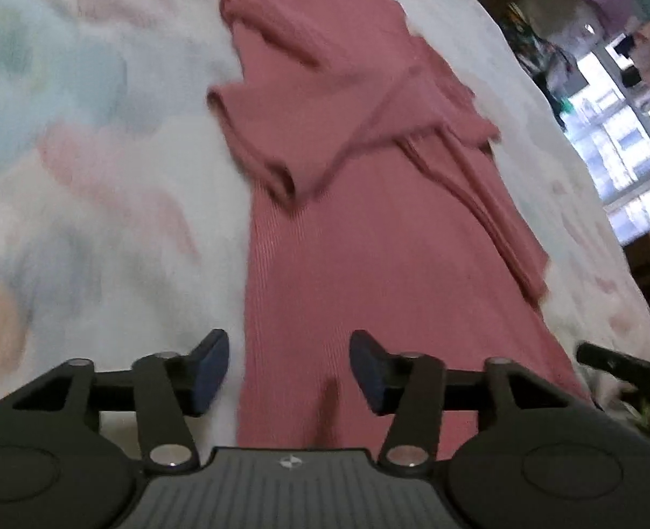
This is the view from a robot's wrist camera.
Does the spot at pixel [384, 259] fall at a range of less than 42 cm from the camera? (Y/N)
Answer:
Y
Tell me how far into the scene the spot at pixel [193, 460] sits, measured from the camera. Give it in cm. Tell me briefly.
Answer:
6.2 cm, roughly.
The spot at pixel [321, 157] — depth? Give it in cm. Answer in a sentence.
Answer:
It's 24.0 cm away.
